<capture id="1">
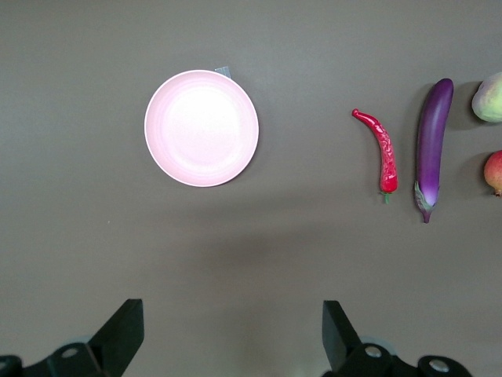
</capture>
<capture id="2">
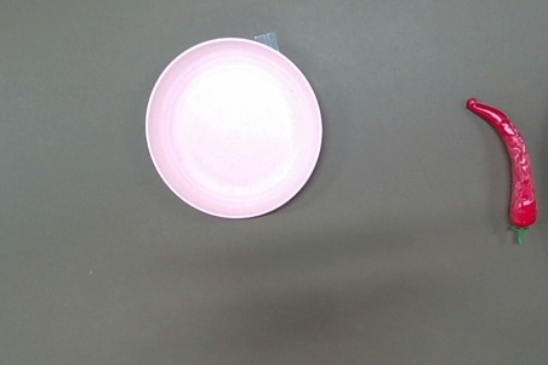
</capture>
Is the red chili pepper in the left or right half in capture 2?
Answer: right
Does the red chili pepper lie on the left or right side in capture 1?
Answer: right
